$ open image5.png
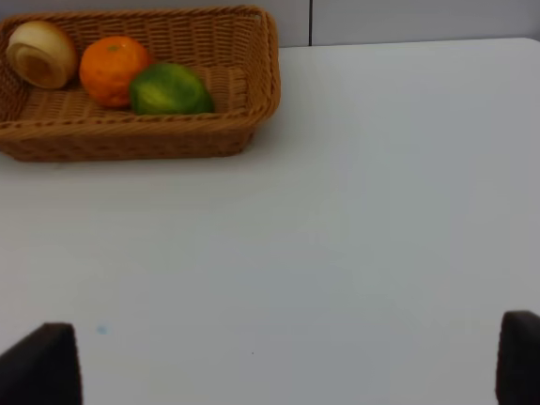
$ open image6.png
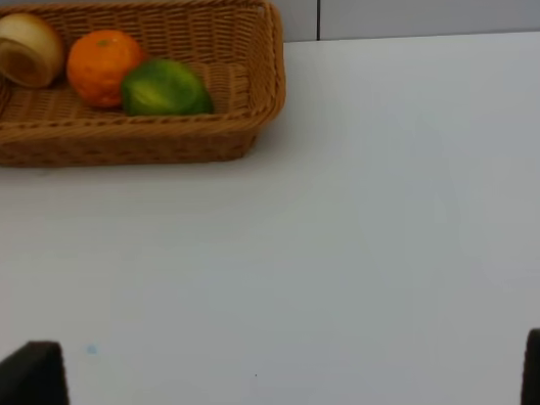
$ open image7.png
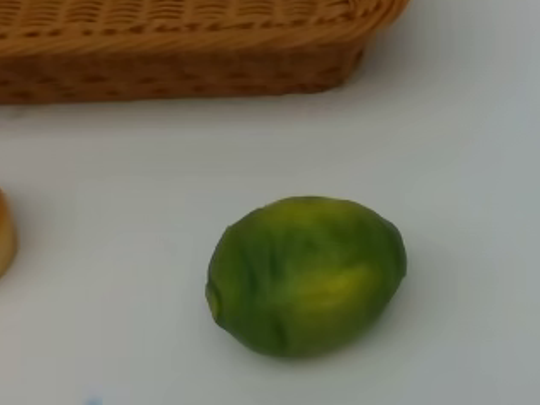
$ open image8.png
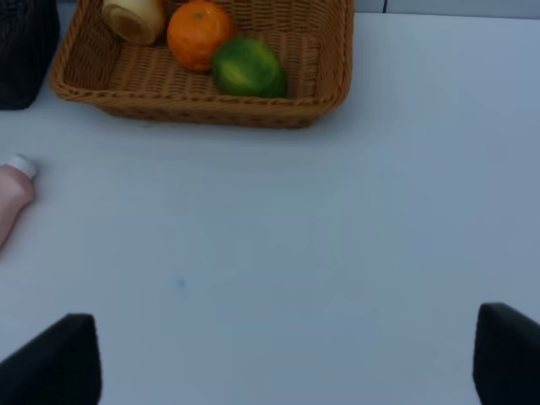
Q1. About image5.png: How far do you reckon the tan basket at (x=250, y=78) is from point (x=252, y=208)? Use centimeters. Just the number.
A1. 17.2

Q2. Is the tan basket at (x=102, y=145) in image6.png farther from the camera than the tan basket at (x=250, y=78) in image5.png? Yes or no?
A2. No.

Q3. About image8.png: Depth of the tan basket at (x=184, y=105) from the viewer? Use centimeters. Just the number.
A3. 48.1

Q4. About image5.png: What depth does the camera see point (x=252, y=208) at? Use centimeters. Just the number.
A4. 50.1

